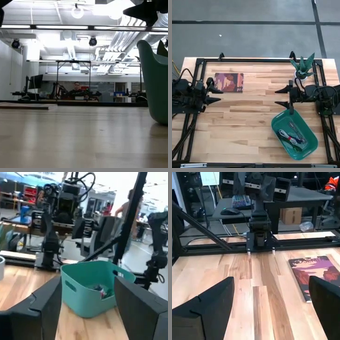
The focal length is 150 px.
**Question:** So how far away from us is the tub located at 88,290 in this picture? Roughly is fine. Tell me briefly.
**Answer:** Somewhere near 0.44 m.

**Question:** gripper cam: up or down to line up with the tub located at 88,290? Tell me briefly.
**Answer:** Down in the wrist-cam view.

